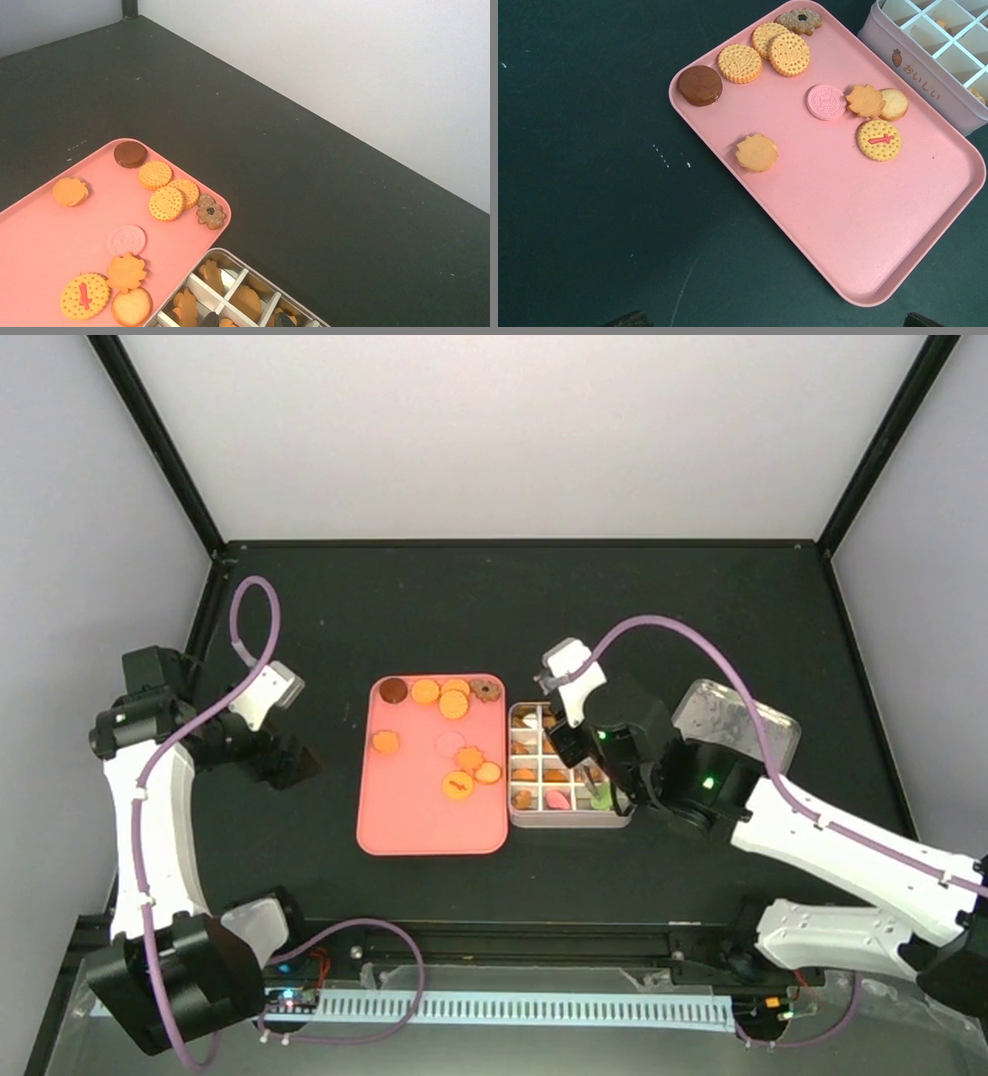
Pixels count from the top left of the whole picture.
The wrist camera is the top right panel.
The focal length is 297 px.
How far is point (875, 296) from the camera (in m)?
0.272
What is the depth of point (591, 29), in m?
0.336
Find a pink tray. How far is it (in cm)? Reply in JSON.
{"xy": [866, 225], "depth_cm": 29.6}
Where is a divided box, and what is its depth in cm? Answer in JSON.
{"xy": [920, 75], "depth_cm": 32.3}
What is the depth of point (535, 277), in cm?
25.6
